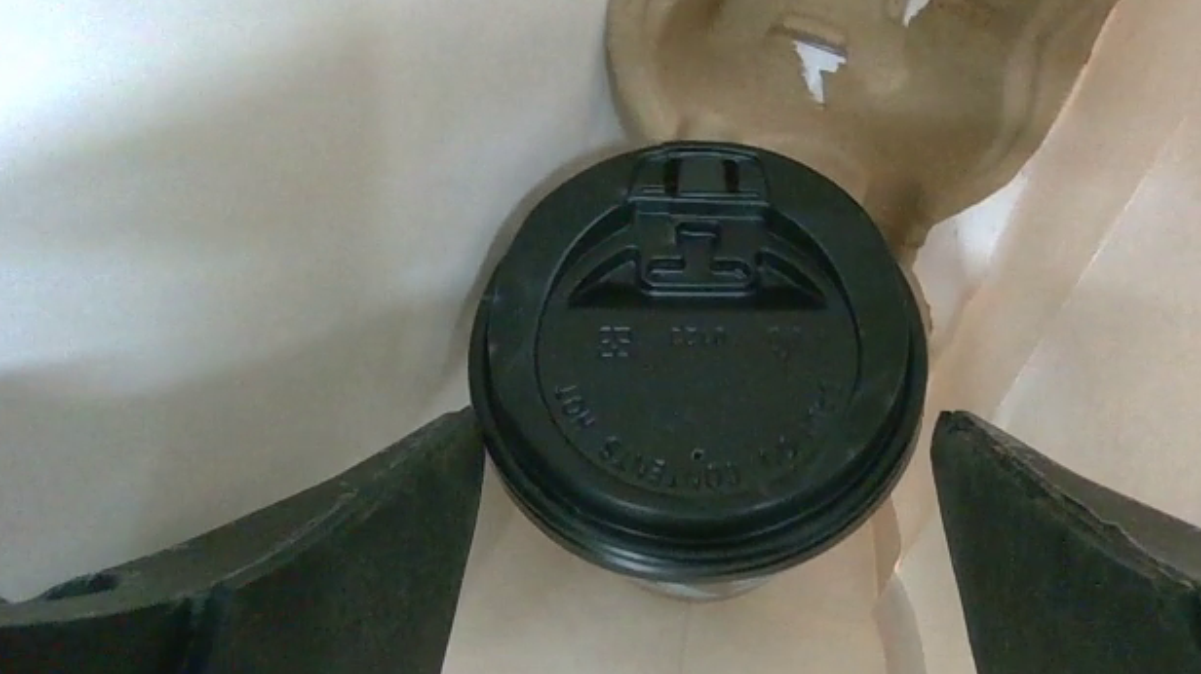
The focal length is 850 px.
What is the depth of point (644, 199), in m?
0.148
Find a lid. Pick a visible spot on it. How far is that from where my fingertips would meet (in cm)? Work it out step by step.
Where the fingertips would meet: pixel (706, 429), depth: about 15.0 cm
Lid: pixel (698, 336), depth: about 14.1 cm
Ahead = object depth - fingertip depth = 14.1 - 15.0 = -0.9 cm
Right of the fingertips: about -0.1 cm
Down from the fingertips: about -1.6 cm
Total distance = sqrt(ahead^2 + right^2 + down^2) = sqrt((-0.9)^2 + (-0.1)^2 + (-1.6)^2) = 1.8 cm
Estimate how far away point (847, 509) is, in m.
0.130
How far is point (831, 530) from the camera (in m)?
0.129
